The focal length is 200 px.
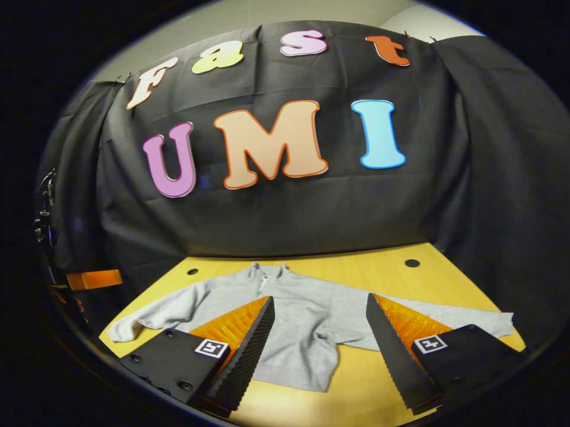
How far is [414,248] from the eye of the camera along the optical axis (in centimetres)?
56.4

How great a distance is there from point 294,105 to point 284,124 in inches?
3.54

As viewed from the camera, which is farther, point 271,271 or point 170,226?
point 170,226

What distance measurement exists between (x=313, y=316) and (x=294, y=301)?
7.7 centimetres

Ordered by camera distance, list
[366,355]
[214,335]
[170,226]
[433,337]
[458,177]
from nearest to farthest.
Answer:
1. [433,337]
2. [214,335]
3. [366,355]
4. [458,177]
5. [170,226]

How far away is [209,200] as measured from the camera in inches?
26.98

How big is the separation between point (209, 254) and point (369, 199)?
0.690 m

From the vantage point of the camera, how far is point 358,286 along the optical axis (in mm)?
452

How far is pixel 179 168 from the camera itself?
25.21 inches

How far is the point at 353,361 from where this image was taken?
9.06 inches

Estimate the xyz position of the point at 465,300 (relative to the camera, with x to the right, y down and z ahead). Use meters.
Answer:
(0.421, 0.244, 0.254)

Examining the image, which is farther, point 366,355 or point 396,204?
point 396,204

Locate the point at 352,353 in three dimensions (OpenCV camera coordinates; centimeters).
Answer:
(11.1, 30.3, 25.0)

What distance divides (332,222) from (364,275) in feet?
0.765

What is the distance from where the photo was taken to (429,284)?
36.4 centimetres

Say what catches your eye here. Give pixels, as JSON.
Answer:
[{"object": "sleeve cuff", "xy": [116, 333]}]

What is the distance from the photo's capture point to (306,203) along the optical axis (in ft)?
2.085

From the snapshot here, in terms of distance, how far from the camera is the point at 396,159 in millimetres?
550
